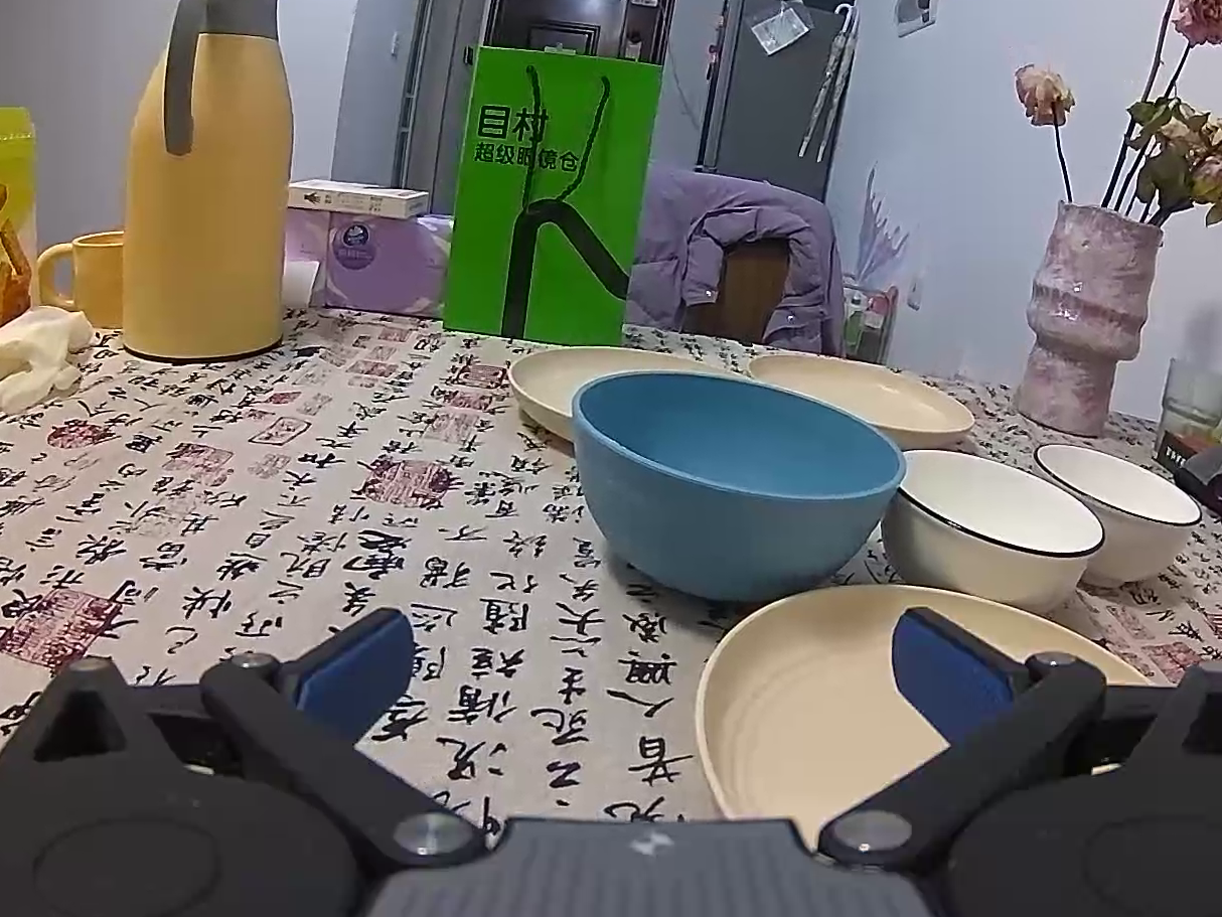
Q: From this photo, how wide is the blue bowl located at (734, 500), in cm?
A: ~12.8 cm
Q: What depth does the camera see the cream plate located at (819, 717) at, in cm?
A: ~26.0 cm
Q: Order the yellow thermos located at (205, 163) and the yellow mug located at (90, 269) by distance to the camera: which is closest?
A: The yellow thermos
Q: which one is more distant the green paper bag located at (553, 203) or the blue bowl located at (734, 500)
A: The green paper bag
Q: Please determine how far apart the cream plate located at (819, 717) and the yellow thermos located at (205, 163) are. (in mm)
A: ~533 mm
